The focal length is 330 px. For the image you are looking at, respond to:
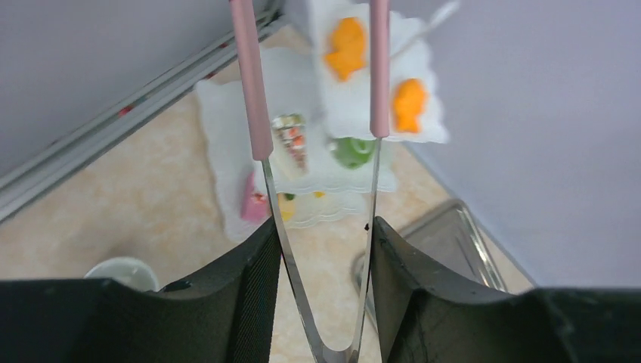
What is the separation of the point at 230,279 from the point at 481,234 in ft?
2.50

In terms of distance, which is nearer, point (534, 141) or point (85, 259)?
point (85, 259)

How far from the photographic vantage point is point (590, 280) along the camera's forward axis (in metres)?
0.72

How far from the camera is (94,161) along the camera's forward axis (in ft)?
1.33

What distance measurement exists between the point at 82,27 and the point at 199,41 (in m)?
0.22

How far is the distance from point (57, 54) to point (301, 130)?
24.6 cm

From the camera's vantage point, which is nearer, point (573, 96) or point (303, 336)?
point (303, 336)

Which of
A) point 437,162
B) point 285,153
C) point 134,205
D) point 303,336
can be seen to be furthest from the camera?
point 437,162

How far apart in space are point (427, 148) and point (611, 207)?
1.129 ft

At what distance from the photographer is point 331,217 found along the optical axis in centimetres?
54.7

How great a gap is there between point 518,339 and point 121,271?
0.36 meters

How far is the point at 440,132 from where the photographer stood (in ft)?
1.10

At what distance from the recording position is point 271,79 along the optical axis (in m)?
0.41

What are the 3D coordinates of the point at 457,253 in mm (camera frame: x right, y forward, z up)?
(273, 675, -150)

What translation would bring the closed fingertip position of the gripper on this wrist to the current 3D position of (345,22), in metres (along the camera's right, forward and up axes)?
(0.018, 0.152, 0.167)

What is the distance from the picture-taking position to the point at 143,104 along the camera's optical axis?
461 millimetres

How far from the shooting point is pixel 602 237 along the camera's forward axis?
636 mm

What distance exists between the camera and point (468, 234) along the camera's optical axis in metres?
0.71

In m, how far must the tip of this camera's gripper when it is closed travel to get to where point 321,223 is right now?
0.39

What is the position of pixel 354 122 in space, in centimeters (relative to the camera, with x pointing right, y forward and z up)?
(2.5, 28.6, 5.2)

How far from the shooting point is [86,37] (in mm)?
324

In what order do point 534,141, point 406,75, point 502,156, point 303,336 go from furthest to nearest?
point 502,156 → point 534,141 → point 303,336 → point 406,75

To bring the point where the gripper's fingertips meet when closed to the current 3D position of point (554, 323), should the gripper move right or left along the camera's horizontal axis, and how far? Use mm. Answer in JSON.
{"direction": "right", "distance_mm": 25}

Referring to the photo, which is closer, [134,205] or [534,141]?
[134,205]

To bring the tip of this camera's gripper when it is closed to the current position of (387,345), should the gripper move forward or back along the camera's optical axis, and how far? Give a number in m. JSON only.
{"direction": "back", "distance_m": 0.042}

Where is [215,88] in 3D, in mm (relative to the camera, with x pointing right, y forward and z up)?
(-167, 490, 140)

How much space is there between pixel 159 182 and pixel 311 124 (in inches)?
8.65
